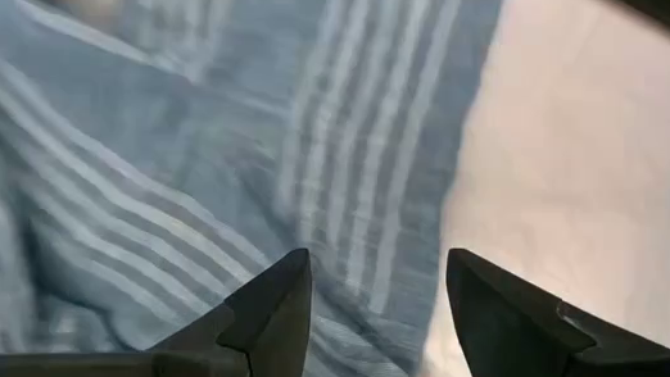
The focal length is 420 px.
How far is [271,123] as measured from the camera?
234 millimetres

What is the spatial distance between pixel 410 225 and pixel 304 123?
79 millimetres

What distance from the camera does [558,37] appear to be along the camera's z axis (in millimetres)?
203

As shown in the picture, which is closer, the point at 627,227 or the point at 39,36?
the point at 627,227

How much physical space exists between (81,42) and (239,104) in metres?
0.12

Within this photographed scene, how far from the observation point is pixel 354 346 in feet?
0.67

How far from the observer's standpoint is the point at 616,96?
0.20 metres

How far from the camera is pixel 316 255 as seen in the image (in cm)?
22.3

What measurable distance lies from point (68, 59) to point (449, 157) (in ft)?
0.80

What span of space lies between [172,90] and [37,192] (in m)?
0.11

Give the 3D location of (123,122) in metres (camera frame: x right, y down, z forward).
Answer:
(-0.128, -0.040, 0.253)

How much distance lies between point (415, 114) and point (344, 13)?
6.9 cm

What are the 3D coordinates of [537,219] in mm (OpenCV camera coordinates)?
(100, 16, 203)

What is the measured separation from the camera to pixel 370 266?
219mm

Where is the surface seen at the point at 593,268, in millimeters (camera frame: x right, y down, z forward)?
(124, 39, 196)

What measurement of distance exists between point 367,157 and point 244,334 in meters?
0.17

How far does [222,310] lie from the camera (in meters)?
0.07

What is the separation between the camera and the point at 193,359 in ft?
0.14

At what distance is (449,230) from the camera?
212 millimetres
